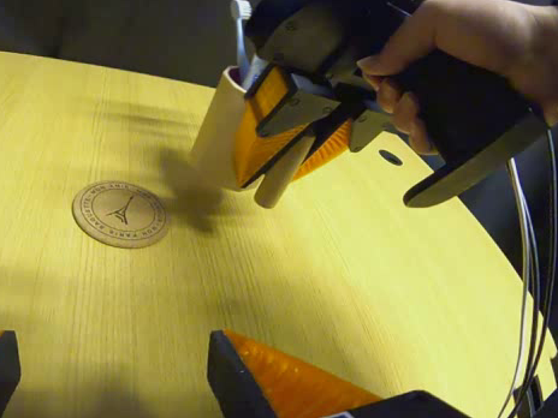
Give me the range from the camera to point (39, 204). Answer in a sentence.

Its depth is about 282 millimetres.

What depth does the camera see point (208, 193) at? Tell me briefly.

Depth: 411 millimetres.

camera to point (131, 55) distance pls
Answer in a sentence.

I'd estimate 546 millimetres.

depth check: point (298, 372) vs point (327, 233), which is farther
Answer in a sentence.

It would be point (327, 233).

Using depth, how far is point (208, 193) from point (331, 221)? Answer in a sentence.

It comes to 160 millimetres.

